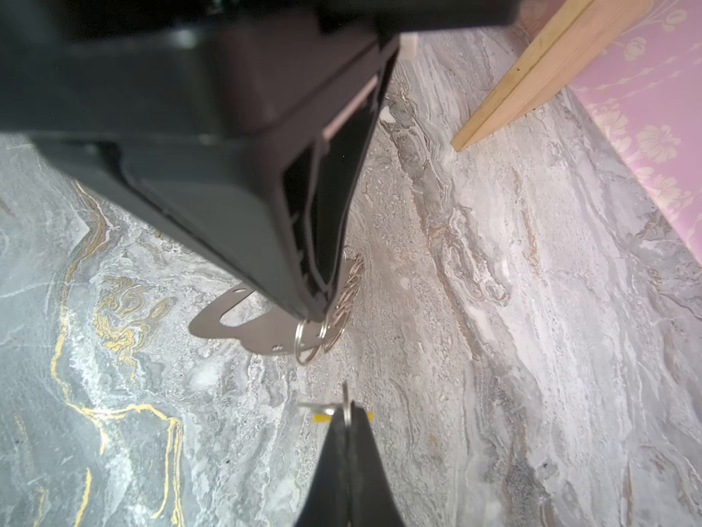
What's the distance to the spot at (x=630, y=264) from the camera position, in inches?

I'd say 14.1 in.

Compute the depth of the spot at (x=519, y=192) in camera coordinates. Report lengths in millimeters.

Roughly 344 mm.

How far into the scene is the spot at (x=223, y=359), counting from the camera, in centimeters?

21.4 cm or so.

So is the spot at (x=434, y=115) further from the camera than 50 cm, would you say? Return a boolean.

false

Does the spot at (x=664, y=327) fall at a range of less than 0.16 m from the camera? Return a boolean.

false

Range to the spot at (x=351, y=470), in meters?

The camera is 0.070 m from the spot at (x=351, y=470).

